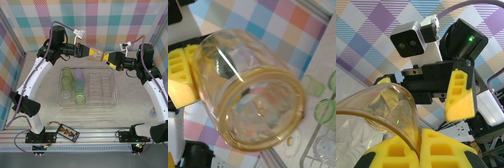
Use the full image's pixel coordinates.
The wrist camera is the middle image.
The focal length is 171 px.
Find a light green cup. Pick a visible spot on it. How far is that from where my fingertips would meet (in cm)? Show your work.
Where the fingertips would meet: at (257, 160), depth ≈ 9.3 cm
Light green cup: at (313, 84), depth ≈ 65.8 cm
Forward = object depth − fingertip depth = 65.8 − 9.3 = 56.5 cm
Right of the fingertips ≈ 22.5 cm
Down from the fingertips ≈ -7.9 cm
Distance = √(forward² + right² + down²) = √(56.5² + 22.5² + (-7.9)²) = 61.3 cm
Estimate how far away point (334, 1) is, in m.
0.725
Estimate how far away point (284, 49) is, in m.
0.833
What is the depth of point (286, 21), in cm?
80.5
